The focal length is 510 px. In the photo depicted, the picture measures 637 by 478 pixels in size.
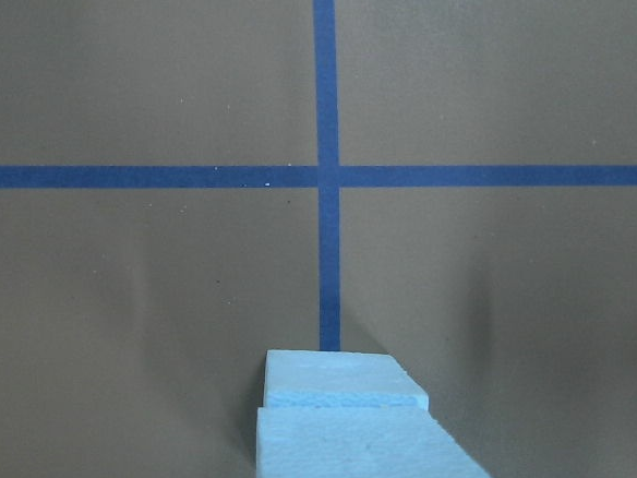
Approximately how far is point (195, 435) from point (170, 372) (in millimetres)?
32

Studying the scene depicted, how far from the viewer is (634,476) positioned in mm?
264

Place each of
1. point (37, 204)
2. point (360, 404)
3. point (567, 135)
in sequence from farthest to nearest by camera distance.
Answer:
point (567, 135) > point (37, 204) > point (360, 404)

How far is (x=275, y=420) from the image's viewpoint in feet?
0.528

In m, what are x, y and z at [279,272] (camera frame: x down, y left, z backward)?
(0.016, 0.018, -0.239)

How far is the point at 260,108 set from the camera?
9.25 inches

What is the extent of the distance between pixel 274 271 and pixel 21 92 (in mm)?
139

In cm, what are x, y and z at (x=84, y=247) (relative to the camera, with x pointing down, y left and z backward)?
(0.4, 10.7, -22.9)

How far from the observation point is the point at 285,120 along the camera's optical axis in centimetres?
23.6

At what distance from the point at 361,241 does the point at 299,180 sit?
0.136 ft

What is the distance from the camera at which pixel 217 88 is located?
0.232m

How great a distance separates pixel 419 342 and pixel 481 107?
11.8cm

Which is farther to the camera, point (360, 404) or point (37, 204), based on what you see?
point (37, 204)

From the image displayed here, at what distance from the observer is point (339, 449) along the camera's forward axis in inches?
5.60

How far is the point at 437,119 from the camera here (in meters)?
0.245

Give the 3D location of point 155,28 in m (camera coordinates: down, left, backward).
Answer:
(-0.095, 0.074, -0.228)

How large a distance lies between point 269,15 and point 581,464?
27.0cm

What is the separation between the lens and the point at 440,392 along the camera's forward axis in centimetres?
25.0

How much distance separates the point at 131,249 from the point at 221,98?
8.1cm

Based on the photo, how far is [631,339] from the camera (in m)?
0.260

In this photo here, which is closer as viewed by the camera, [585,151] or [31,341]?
[31,341]

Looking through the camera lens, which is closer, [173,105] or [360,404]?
[360,404]

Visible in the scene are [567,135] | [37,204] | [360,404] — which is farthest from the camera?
[567,135]
